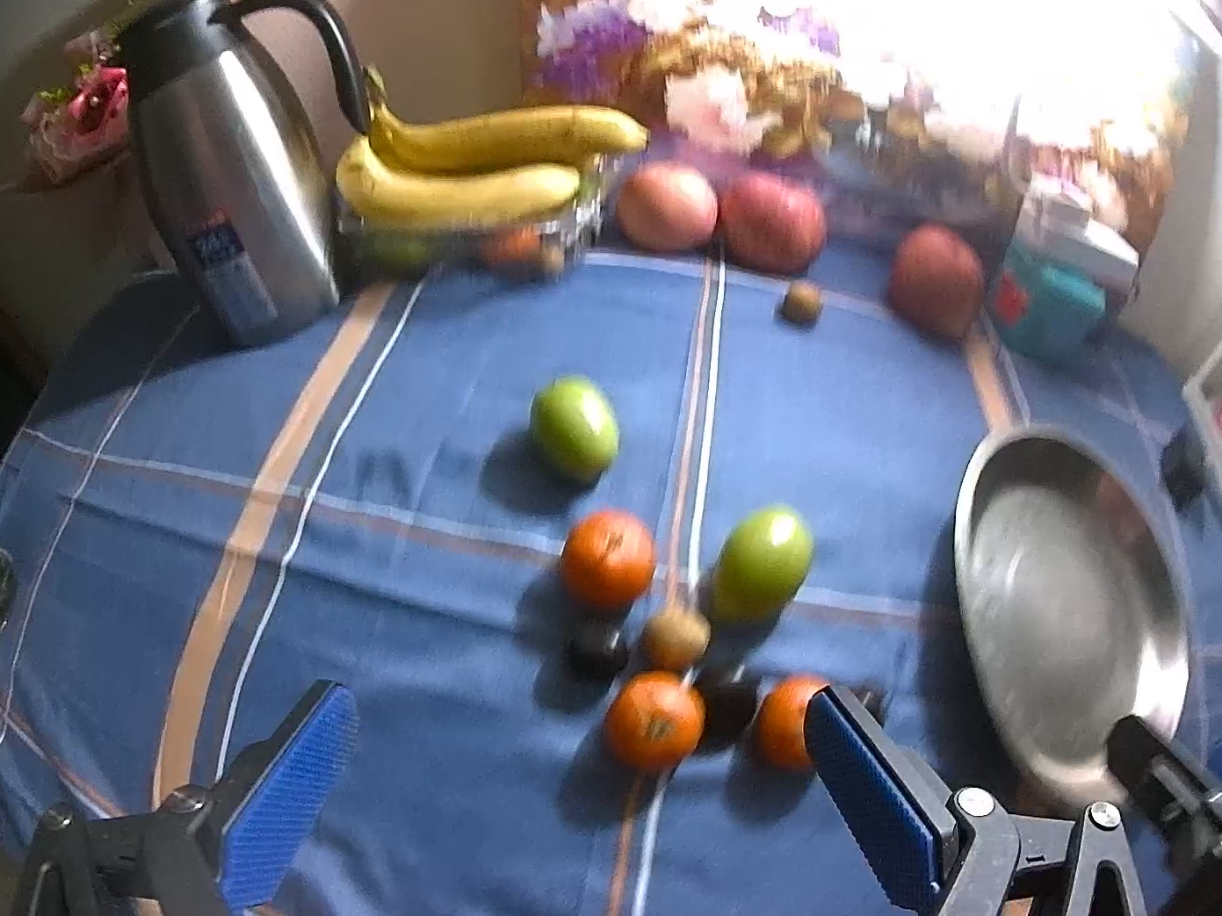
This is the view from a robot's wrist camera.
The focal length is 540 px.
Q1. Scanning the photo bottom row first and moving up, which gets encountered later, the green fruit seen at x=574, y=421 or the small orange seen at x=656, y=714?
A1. the green fruit

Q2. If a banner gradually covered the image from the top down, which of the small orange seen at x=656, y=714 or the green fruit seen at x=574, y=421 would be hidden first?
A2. the green fruit

